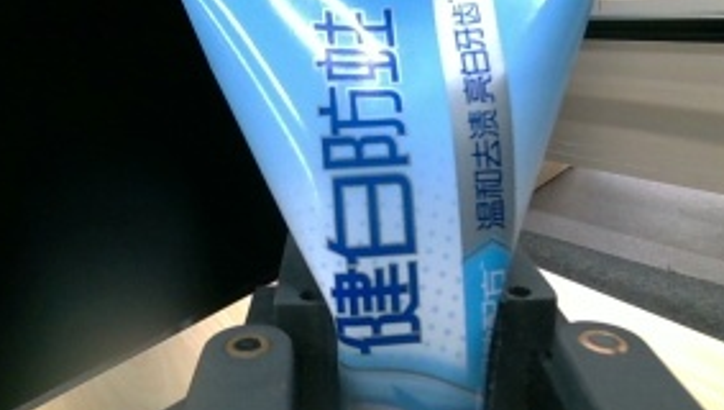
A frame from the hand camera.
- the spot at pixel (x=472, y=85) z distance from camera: 3.0 inches
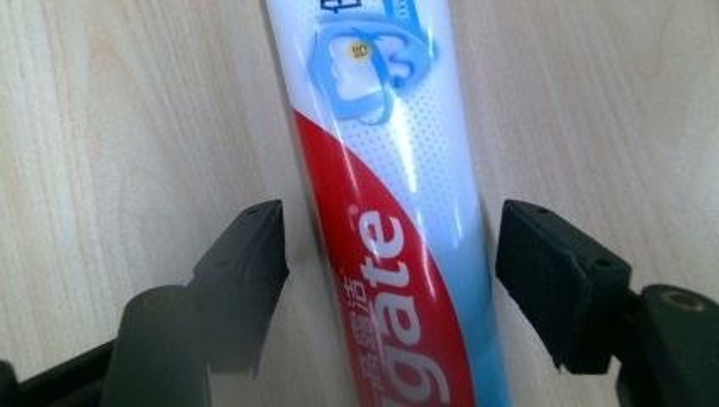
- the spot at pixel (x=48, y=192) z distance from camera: 4.2 inches
